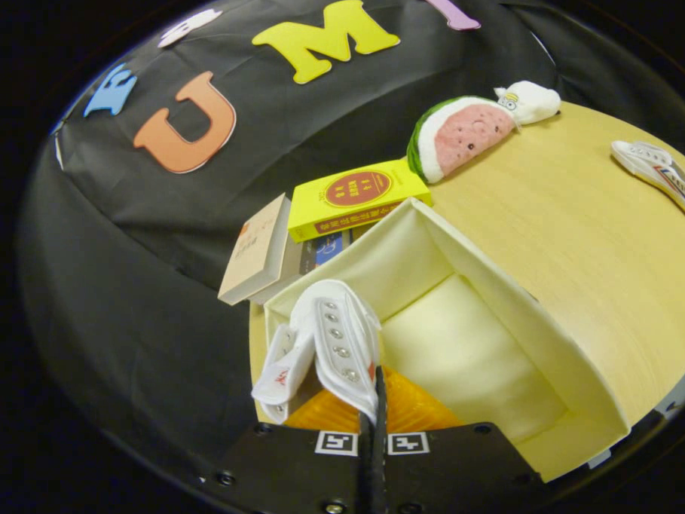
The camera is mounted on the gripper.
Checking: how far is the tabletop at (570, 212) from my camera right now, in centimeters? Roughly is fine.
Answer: ~23 centimeters
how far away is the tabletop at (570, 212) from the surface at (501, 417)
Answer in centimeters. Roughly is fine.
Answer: ~33 centimeters
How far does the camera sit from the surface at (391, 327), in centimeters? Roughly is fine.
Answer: ~30 centimeters
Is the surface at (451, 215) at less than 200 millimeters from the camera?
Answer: no
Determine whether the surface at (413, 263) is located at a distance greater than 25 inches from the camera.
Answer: no
